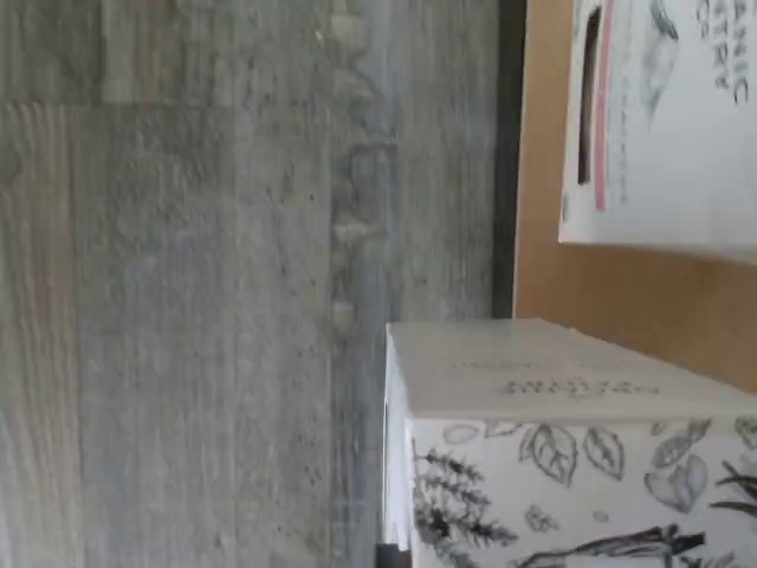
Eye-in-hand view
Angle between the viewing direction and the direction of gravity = 5°
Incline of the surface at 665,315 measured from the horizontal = 4°
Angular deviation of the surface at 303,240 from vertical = 90°
